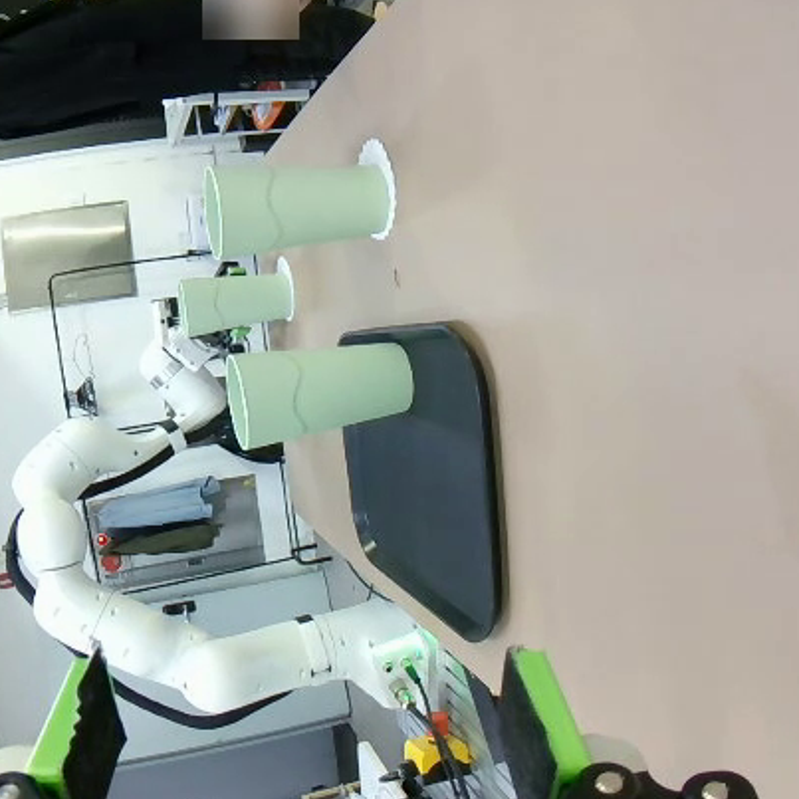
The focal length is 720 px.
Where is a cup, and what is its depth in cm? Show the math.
Position in the image: (286, 395)
Endpoints: (314, 352), (327, 428)
Span in the image = sqrt((327 - 314)^2 + (428 - 352)^2) = 77 px
Real span: about 6.8 cm
Distance = focal length * real span / span in the image = 720 * 6.8 / 77 = 63.6 cm
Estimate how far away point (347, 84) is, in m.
0.660
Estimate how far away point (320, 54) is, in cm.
221.7
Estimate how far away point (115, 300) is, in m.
4.151
